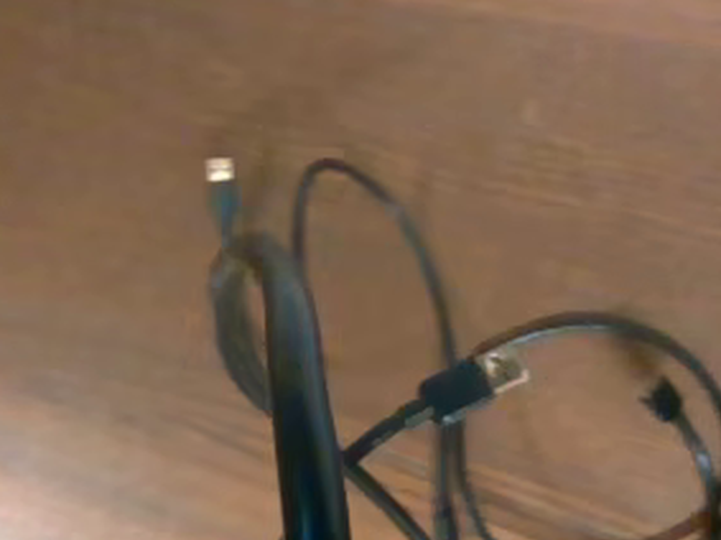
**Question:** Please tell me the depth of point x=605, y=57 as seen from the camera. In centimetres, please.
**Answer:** 44.9 cm

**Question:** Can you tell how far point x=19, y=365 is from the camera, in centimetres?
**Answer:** 50.4 cm

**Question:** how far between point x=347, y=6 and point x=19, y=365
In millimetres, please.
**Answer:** 293 mm

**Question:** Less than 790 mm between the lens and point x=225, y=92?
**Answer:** yes

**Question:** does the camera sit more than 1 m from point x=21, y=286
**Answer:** no

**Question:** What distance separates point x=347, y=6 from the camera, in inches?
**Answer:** 19.2 in

